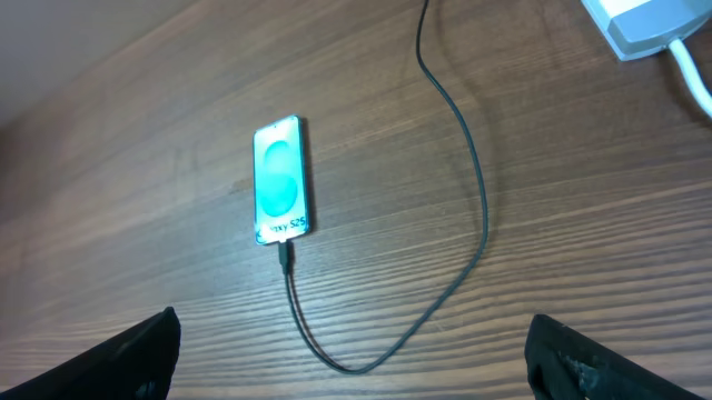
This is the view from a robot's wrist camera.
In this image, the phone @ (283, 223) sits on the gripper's left.
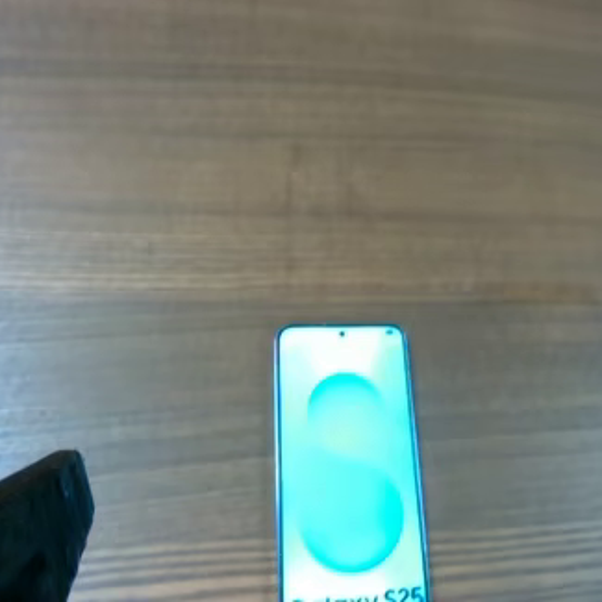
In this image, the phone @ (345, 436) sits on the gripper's left.
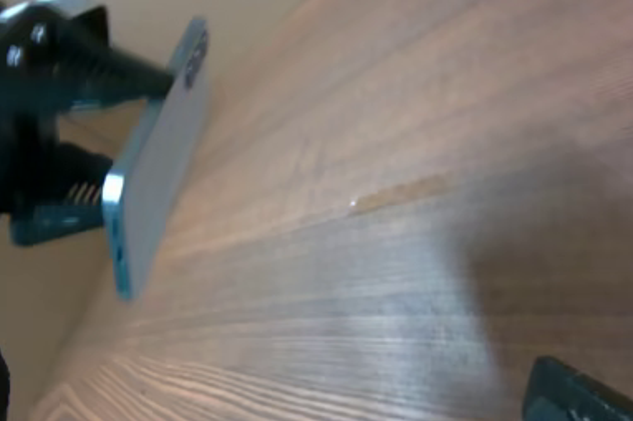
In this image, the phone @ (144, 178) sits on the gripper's left.
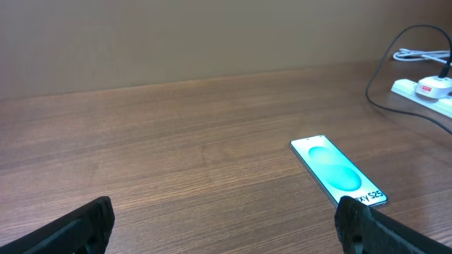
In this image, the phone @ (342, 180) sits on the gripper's right.
